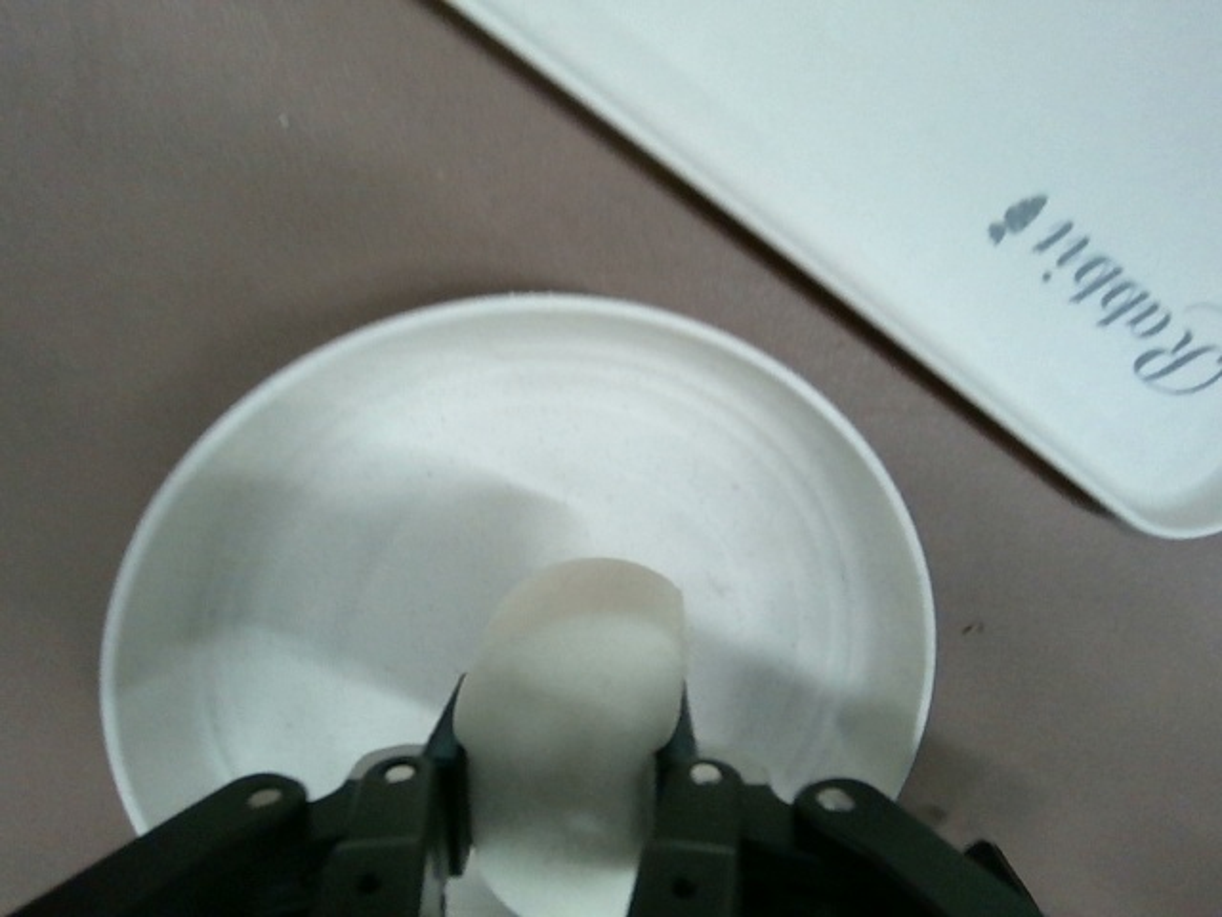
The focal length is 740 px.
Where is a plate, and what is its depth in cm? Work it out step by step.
Pixel: (319, 564)
Edge pixels: (120, 573), (913, 533)
Size in the image = sqrt((913 - 120)**2 + (573 - 533)**2) = 794 px
Real size ~ 17.9 cm
Depth = focal length * real size / size in the image = 740 * 17.9 / 794 = 16.7 cm
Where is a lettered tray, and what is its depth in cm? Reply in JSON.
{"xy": [995, 172], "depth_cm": 17.7}
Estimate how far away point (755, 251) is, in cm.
17.7
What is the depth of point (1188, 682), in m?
0.234
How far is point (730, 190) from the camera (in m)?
0.169
